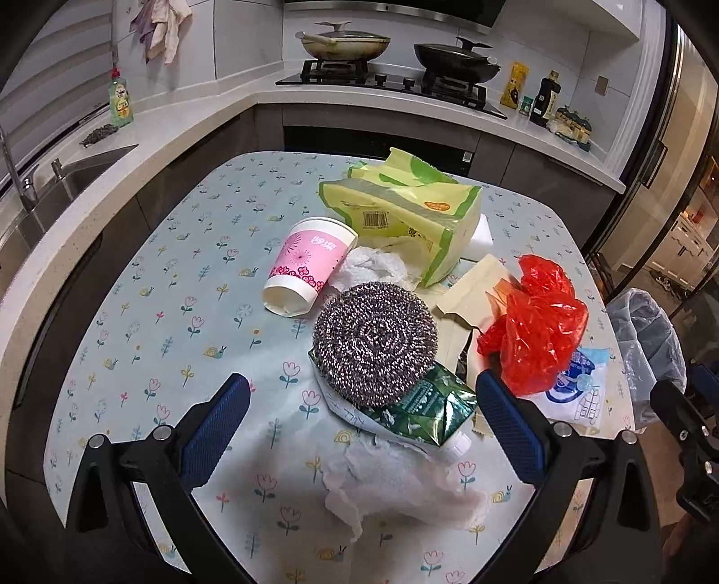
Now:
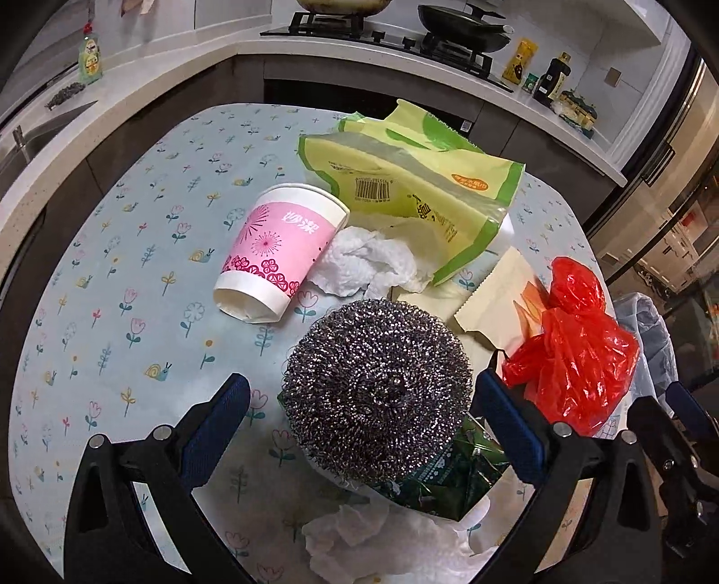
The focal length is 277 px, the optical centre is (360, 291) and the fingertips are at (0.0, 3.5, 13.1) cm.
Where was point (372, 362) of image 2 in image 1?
[365, 315]
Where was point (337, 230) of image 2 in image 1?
[349, 249]
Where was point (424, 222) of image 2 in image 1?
[413, 239]
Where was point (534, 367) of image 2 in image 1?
[501, 337]
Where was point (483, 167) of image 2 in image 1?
[450, 193]
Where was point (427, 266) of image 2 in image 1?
[416, 270]
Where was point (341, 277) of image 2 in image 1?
[353, 281]
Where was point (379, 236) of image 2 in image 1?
[380, 252]
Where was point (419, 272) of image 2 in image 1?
[409, 275]
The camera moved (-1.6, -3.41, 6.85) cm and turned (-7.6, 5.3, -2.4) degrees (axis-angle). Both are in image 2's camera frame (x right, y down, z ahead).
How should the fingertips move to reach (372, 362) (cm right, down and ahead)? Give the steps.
Match in image 1: (365, 315)
Lens distortion: small
Corrected for the turn = (365, 315) rotated by (7.6, -5.3, 2.4) degrees = (339, 278)
Shift in y = 278 - 362 = -84 px
Pixels from centre = 278 - 291 = -13 px
Depth = (focal length * move down - pixels from centre * move ahead) / shift = (277 * (-3.41) - (-13) * 6.85) / (-84) = (-944.57 - (-89.05)) / (-84) = -855.52 / (-84) = 10.2 cm
Right of the camera = (x - centre x) * depth / focal length = (372 - 360) * 10.2 / 277 = 0.4 cm
Down from the camera = (y - centre y) * depth / focal length = (362 - 291) * 10.2 / 277 = 2.6 cm
From the fingertips = (right, down, depth) - fingertips = (0.4, 2.6, 10.2) - (0.0, 3.5, 13.1) = (0.4, -0.9, -2.9) cm
Is that point where the fingertips would close? maybe
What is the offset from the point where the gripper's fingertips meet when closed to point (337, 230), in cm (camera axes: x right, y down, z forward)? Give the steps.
Match in image 1: (349, 249)
Lens distortion: small
Corrected for the turn = (349, 249) rotated by (7.6, -5.3, 2.4) degrees = (325, 209)
Shift in y = 209 - 230 = -21 px
Pixels from centre = 209 - 291 = -82 px
Depth = (focal length * move down - pixels from centre * move ahead) / shift = (277 * (-3.41) - (-82) * 6.85) / (-21) = (-944.57 - (-561.7)) / (-21) = -382.87 / (-21) = 18.2 cm
Right of the camera = (x - centre x) * depth / focal length = (337 - 360) * 18.2 / 277 = -1.5 cm
Down from the camera = (y - centre y) * depth / focal length = (230 - 291) * 18.2 / 277 = -4.0 cm
From the fingertips = (right, down, depth) - fingertips = (-1.5, -4.0, 18.2) - (0.0, 3.5, 13.1) = (-1.5, -7.5, 5.1) cm
Is that point where the fingertips would close? no
